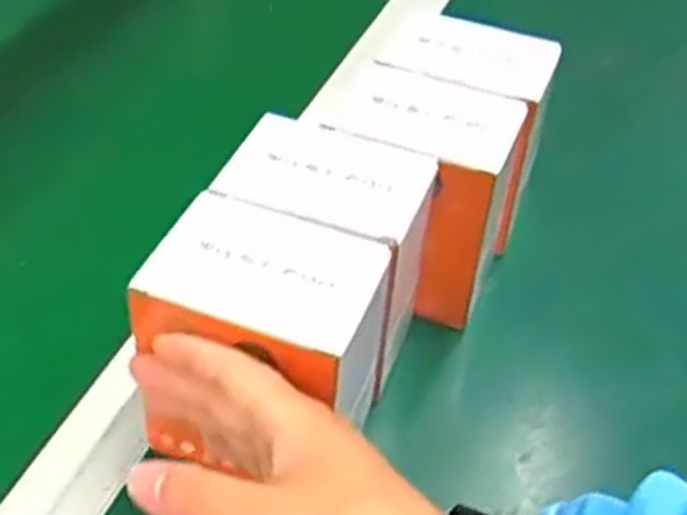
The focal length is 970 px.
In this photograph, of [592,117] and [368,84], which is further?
[592,117]

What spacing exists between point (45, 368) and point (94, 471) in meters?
0.07

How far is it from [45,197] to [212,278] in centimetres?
23.0

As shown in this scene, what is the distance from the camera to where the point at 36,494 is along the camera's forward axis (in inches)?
16.20

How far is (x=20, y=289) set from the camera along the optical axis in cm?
50.3

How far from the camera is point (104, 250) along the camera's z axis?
20.69 inches

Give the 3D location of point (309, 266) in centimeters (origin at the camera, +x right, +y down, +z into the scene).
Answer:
(-1.3, 0.4, 37.9)

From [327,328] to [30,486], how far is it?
6.24 inches

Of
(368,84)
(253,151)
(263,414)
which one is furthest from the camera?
(368,84)

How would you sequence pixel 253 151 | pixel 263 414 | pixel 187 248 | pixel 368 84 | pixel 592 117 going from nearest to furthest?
pixel 263 414, pixel 187 248, pixel 253 151, pixel 368 84, pixel 592 117

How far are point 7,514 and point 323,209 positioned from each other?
0.602 ft

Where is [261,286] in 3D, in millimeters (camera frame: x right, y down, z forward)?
(-31, 11, 369)

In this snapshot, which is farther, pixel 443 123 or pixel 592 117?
pixel 592 117

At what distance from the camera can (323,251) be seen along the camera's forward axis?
38.6 cm

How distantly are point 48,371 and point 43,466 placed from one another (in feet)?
0.19

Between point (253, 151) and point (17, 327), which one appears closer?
point (253, 151)

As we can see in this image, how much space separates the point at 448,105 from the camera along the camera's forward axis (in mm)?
467

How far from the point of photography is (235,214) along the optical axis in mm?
400

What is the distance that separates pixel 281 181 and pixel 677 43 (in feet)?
2.27

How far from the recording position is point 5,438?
436 mm

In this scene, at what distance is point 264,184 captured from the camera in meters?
0.42

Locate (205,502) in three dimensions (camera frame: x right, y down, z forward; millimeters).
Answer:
(-44, 78, 310)

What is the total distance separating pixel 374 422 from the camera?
0.47 meters
